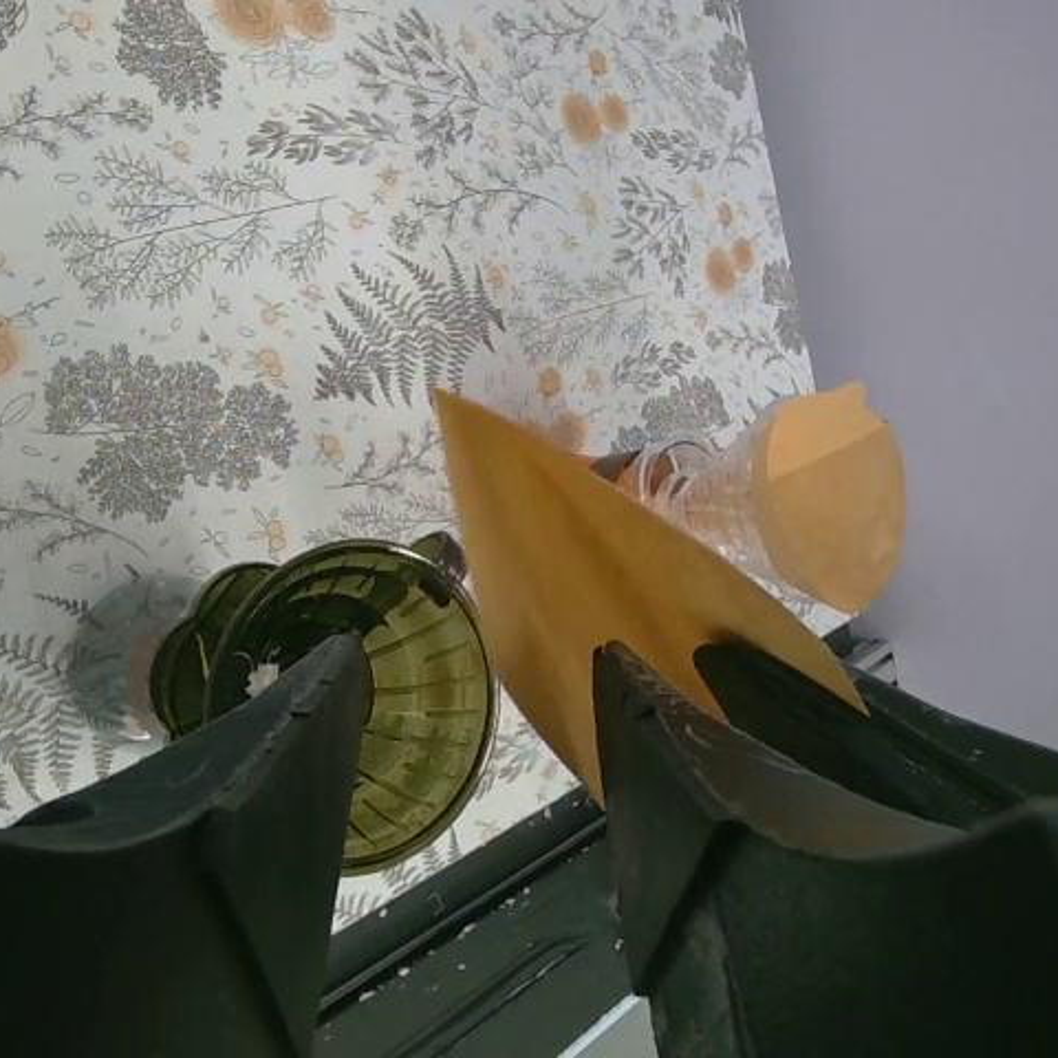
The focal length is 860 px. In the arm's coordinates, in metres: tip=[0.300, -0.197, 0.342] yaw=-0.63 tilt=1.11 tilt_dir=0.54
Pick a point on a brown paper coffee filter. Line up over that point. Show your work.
Brown paper coffee filter: at (578, 571)
Spot straight below the gripper: (55, 631)
Offset right in the image ≈ 0.015 m
Offset up in the image ≈ 0.013 m
Image right, in the arm's axes = (cos(yaw), sin(yaw)) = (cos(-0.63), sin(-0.63)) = (0.808, -0.589)
Image up, in the arm's axes = (-sin(yaw), cos(yaw)) = (0.589, 0.808)
Move = offset right * image right + offset up * image up = 0.015 * (0.808, -0.589) + 0.013 * (0.589, 0.808) = (0.020, 0.002) m
Goal = tip + move = (0.300, -0.197) + (0.020, 0.002) = (0.320, -0.195) m
Distance to move = sqrt(0.020^2 + 0.002^2) = 0.02010 m
Lined up already (within 0.02 m)? 0.02010 >= 0.02, so no
